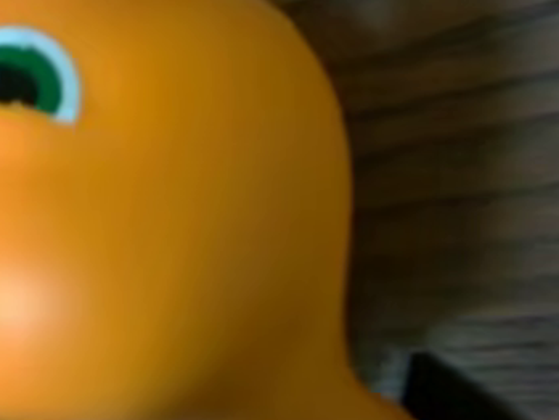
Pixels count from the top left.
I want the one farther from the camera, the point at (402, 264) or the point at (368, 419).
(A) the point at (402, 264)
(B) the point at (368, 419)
(A)
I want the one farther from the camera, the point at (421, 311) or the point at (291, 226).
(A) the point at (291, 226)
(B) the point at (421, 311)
(B)
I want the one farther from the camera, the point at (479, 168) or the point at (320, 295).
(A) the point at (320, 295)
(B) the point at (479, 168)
(B)
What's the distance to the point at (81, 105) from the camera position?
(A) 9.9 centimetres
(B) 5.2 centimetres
(B)
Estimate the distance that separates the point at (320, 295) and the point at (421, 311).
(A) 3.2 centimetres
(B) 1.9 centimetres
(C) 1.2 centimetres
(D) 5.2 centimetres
(D)
